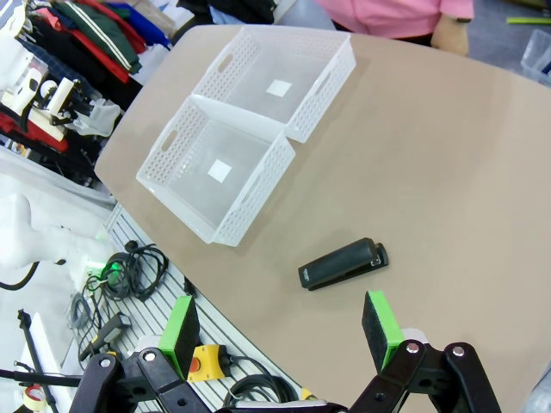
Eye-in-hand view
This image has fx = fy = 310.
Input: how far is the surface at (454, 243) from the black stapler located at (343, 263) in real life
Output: ~15.2 cm.
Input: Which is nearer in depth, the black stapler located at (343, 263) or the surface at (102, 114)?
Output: The black stapler located at (343, 263).
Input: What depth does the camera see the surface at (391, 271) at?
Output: ~39.6 cm.
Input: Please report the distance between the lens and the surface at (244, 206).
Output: ~48.6 cm.
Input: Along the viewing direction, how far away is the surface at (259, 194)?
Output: ~50.3 cm.
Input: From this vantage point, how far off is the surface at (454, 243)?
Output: ~36.5 cm.
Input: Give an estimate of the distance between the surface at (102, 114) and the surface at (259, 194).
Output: ~41.4 cm.
